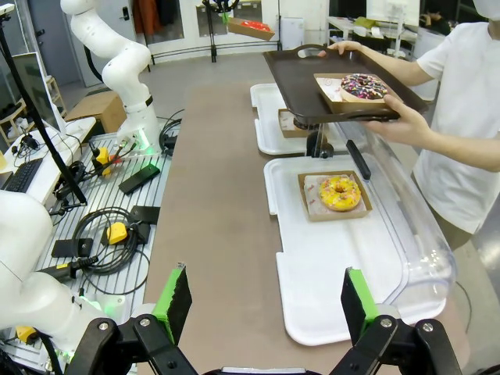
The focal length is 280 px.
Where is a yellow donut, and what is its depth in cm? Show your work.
Position in the image: (339, 191)
Endpoints: (319, 193), (360, 193)
Size in the image = 360 - 319 = 41 px
Actual size: about 9.3 cm
Depth = focal length * actual size / size in the image = 280 * 9.3 / 41 = 63.5 cm
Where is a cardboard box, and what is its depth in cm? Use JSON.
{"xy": [351, 214], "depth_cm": 57.9}
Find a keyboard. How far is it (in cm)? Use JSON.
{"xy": [18, 183], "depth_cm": 87.1}
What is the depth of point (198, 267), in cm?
53.5
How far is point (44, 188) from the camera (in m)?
0.863
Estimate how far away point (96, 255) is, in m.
0.711
